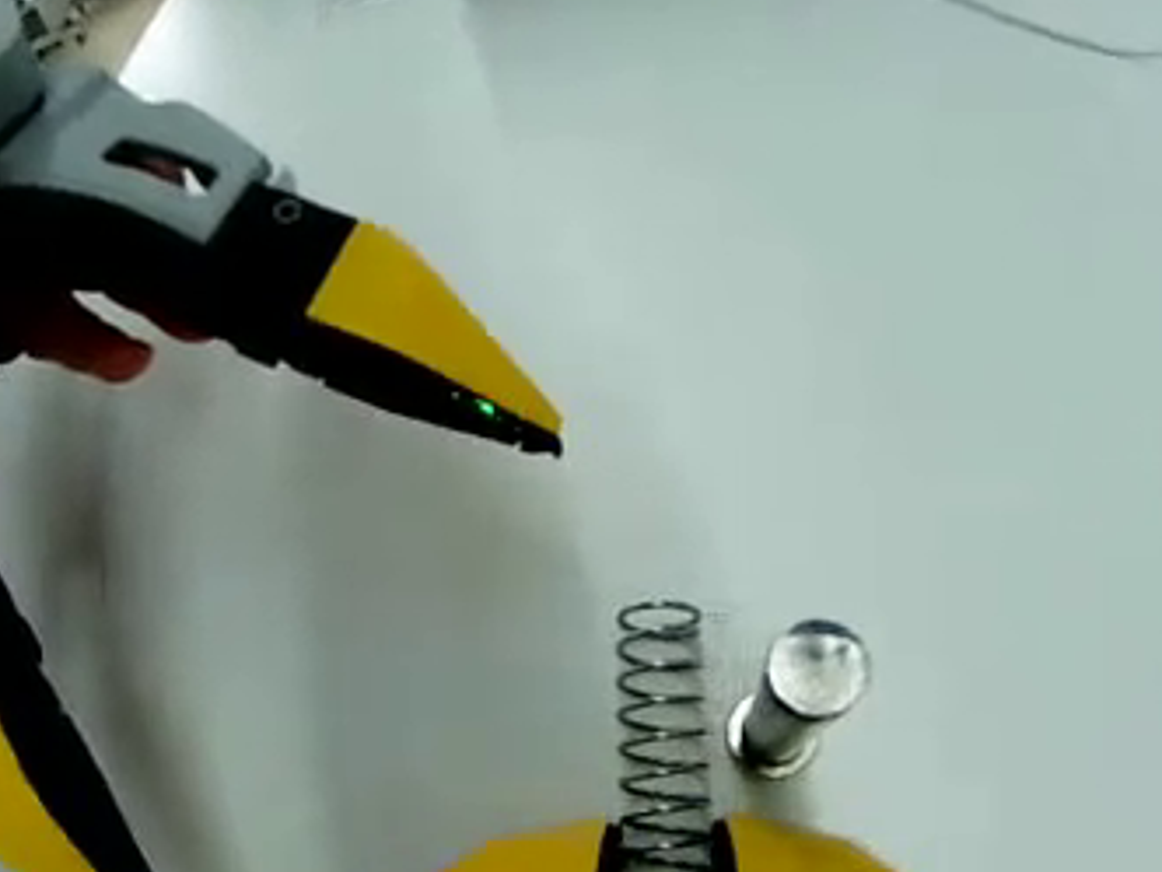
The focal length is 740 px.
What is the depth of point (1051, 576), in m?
0.140
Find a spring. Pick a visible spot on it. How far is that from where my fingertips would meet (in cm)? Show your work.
Where the fingertips would meet: at (691, 809), depth ≈ 12.5 cm
Spring: at (666, 726), depth ≈ 13.0 cm
Forward = object depth − fingertip depth = 13.0 − 12.5 = 0.5 cm
Right of the fingertips ≈ -0.4 cm
Down from the fingertips ≈ -1.5 cm
Straight-line distance = √(forward² + right² + down²) = √(0.5² + (-0.4)² + (-1.5)²) = 1.6 cm
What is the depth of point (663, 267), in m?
0.184
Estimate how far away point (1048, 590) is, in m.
0.139
